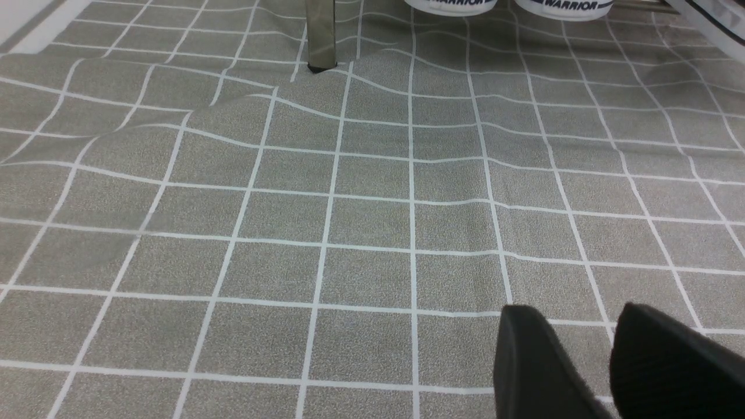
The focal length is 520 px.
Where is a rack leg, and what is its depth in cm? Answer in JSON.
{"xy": [322, 35], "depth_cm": 38.0}
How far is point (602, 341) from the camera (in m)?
0.251
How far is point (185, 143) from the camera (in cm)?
32.2
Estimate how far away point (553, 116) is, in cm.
38.2
